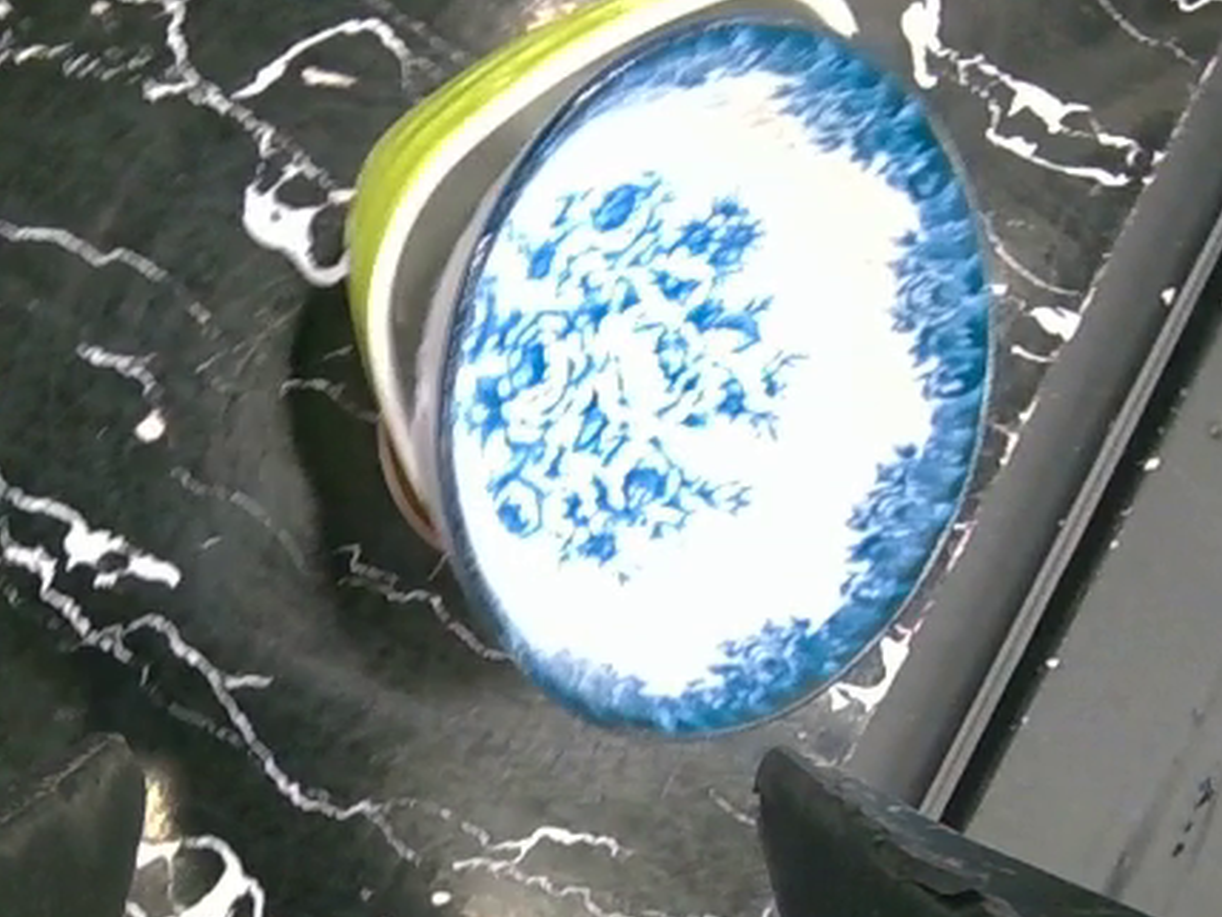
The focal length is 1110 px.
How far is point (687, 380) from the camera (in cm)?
21.0
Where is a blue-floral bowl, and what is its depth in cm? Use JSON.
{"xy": [707, 405], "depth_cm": 21.3}
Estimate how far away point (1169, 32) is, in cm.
29.7
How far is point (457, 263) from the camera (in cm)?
16.3
